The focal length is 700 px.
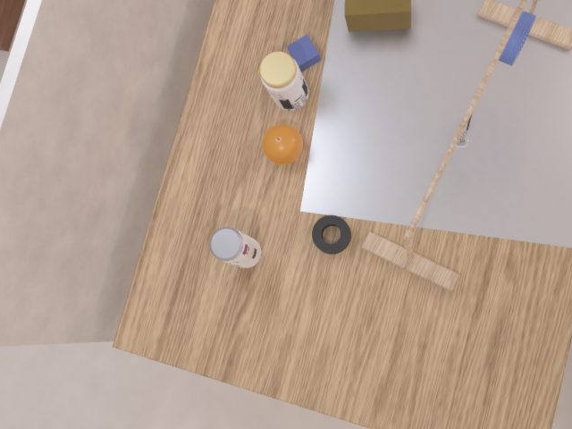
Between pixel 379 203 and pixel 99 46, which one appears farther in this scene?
pixel 379 203

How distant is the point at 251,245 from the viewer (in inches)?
43.36

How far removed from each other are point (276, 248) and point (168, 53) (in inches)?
16.52

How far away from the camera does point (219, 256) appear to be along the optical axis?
104.6 centimetres

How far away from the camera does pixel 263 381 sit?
113.9 cm

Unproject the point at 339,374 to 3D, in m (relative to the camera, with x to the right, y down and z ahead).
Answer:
(0.085, 0.257, 1.118)

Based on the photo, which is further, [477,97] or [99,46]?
[99,46]

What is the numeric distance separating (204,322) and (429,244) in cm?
39.5

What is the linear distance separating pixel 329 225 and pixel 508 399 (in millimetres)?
384

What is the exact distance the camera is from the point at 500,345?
1080 mm

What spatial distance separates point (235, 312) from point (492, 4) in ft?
2.18

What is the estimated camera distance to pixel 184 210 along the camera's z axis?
1.21 m

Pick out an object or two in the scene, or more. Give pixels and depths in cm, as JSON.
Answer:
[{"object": "can", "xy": [234, 248], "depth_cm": 104.4}, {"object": "block", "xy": [304, 53], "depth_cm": 118.5}]

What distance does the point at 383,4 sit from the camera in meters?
1.13

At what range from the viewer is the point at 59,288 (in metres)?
1.10

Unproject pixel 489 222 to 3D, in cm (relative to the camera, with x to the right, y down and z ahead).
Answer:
(32.3, 1.4, 111.2)

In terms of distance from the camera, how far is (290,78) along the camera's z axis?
1.08 meters

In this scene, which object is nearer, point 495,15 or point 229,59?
point 495,15
